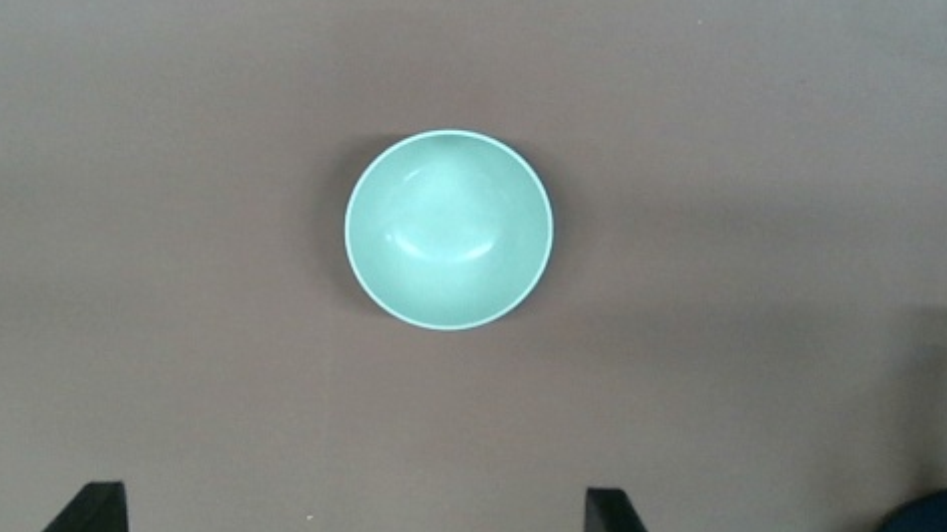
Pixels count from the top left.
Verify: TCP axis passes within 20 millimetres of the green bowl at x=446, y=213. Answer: No
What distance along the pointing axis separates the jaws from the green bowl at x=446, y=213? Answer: 392 millimetres
